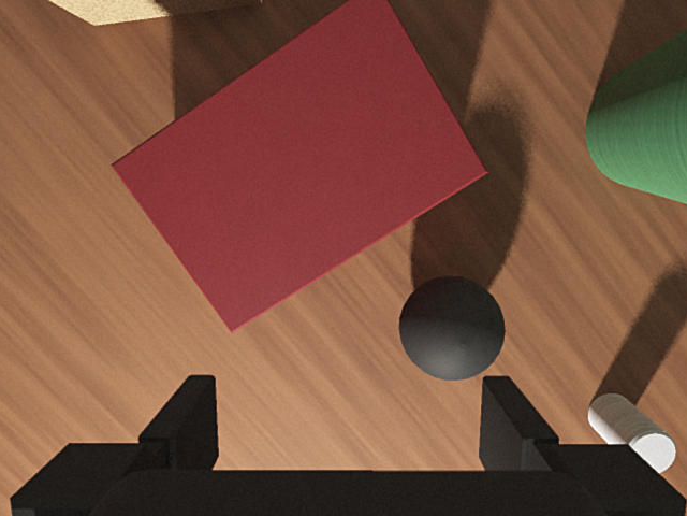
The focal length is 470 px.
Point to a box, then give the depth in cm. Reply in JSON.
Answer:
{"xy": [302, 161], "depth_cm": 14.7}

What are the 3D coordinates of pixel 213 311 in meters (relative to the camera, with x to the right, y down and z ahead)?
(-0.060, 0.024, 0.218)

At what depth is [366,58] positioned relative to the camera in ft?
0.464

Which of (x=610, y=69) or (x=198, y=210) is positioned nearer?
(x=198, y=210)

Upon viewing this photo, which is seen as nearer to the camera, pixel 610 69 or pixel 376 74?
pixel 376 74

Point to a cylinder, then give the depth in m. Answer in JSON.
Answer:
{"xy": [631, 430], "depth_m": 0.193}

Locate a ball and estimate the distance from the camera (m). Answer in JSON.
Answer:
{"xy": [452, 328], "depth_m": 0.174}

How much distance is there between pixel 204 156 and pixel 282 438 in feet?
0.475

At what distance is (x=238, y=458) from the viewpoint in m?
0.232

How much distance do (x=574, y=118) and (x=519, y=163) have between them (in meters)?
0.029

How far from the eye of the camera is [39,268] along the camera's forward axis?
216 mm

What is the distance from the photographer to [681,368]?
0.219 metres

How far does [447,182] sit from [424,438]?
137 mm

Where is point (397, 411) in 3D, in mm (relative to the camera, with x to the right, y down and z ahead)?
(26, 73, 225)

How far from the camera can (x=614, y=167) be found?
183 mm

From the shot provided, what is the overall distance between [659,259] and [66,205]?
26.5 centimetres

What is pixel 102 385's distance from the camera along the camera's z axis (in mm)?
226

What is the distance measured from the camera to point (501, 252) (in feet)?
0.689

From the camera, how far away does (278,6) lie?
193 millimetres
